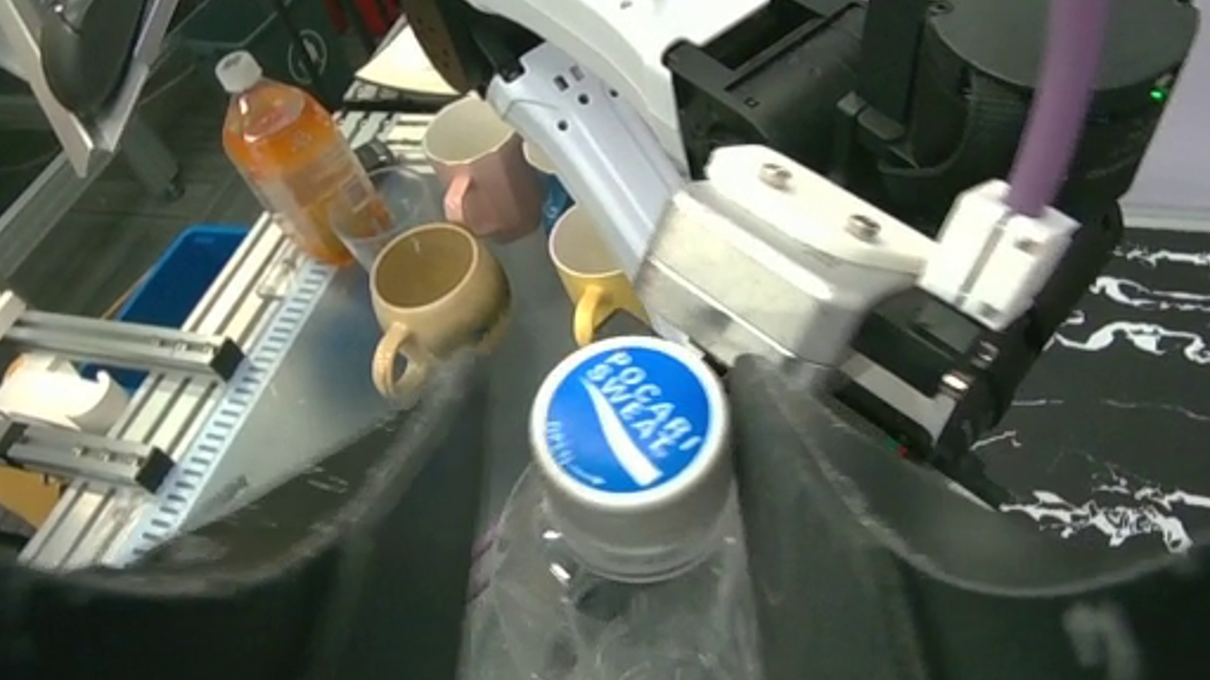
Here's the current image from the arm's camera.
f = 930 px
If you stood facing the lens, would the cap seen at <628, 415> be on your right compared to the bottle seen at <285, 143>? Return JSON. -> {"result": "no"}
With the camera looking straight north, which compass direction, east or west, leads from the bottle seen at <285, 143> toward the cap seen at <628, 415>? Return JSON. -> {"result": "east"}
Would you advise leaving a bigger empty area for the cap seen at <628, 415> than for the bottle seen at <285, 143> on a desk? Return JSON. -> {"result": "no"}
Lit by the same flash from equal distance, which of the bottle seen at <285, 143> or the cap seen at <628, 415> would block less of the light? Return JSON. -> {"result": "the cap"}
A shout from the camera bounces off each object. Which of the cap seen at <628, 415> or the bottle seen at <285, 143> sends its echo back slower? Return JSON. -> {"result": "the bottle"}
